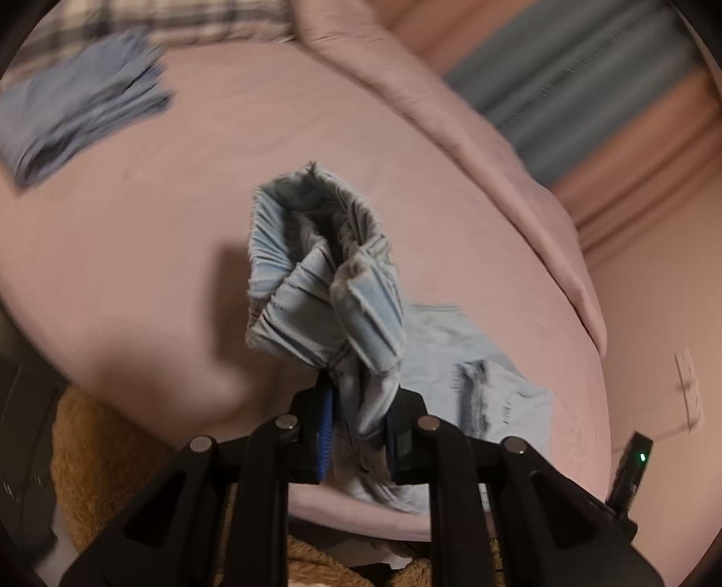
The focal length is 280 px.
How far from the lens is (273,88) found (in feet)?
1.212

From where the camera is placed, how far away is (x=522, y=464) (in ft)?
0.176

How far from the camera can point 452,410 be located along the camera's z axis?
261 millimetres

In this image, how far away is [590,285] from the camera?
883mm

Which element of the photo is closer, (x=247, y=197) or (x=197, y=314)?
(x=197, y=314)

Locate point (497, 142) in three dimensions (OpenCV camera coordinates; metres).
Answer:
(0.582, -0.648, 0.990)

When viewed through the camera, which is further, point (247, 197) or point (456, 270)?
point (456, 270)

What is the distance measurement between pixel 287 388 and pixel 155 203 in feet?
0.612

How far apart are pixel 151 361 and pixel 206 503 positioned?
13.6 centimetres

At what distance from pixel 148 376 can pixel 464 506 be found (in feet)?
0.591

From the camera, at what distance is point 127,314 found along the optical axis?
141 mm

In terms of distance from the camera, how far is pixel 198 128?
0.801ft

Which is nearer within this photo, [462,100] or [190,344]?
[190,344]

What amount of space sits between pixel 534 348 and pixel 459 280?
0.737ft

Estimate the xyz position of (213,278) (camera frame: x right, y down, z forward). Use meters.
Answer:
(-0.110, -0.012, 0.191)

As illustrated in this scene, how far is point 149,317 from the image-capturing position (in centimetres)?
15.1

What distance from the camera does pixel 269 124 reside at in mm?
316

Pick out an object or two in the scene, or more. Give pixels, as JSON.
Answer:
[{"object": "brown shaggy rug", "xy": [107, 456]}, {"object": "folded blue garment", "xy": [79, 115]}, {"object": "elastic waistband", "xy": [314, 281]}]
